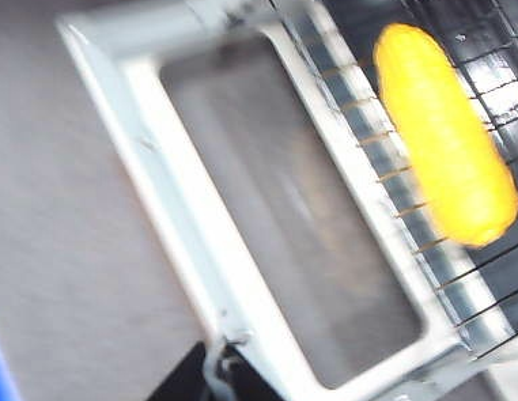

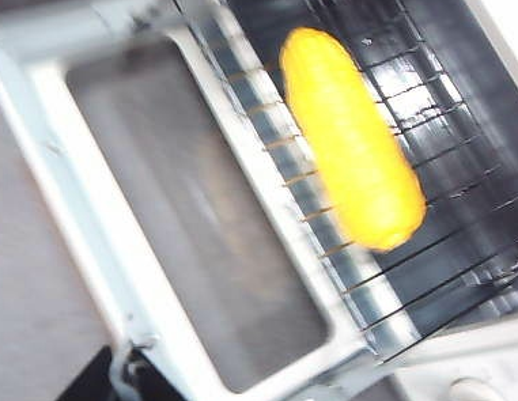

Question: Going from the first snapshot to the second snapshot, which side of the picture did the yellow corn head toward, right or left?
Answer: left

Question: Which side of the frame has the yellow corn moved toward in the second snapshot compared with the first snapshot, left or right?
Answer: left

